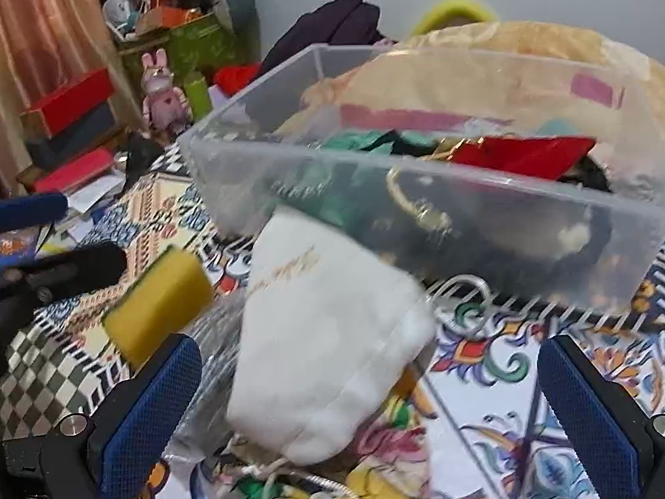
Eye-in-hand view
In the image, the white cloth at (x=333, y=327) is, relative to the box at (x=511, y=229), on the left.
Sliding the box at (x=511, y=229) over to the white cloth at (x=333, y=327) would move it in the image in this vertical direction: down.
